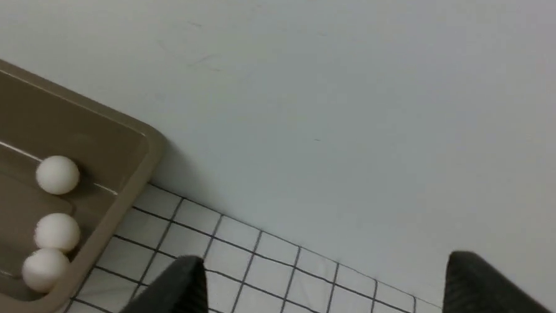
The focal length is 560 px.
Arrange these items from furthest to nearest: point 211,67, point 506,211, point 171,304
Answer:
1. point 506,211
2. point 211,67
3. point 171,304

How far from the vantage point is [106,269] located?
517 millimetres

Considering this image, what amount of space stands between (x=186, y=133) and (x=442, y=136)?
0.757 feet

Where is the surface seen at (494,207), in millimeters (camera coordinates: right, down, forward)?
(192, 45, 494)

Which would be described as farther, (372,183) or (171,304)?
(372,183)

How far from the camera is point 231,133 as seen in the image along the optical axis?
0.511m

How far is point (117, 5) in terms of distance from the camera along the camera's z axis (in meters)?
0.448

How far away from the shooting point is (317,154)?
502 mm

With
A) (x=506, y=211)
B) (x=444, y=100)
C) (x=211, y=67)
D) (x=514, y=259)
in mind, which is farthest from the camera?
(x=514, y=259)

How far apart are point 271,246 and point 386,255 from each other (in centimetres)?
12.0

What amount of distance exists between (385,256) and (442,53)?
10.00 inches

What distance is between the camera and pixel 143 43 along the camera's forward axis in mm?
467

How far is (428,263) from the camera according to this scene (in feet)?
1.881

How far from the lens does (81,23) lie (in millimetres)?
471

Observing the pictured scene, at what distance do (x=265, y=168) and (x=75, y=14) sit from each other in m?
0.208

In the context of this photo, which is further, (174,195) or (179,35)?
(174,195)

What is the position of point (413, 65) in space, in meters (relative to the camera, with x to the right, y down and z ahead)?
(0.100, -0.067, 0.412)

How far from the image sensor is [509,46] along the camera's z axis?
0.385m

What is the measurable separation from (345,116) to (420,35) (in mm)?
97

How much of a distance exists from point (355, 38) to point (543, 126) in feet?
0.524

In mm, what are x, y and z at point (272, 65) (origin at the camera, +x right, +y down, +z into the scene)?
(-4, -72, 445)

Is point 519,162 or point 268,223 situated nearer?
point 519,162

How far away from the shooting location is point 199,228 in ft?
1.881
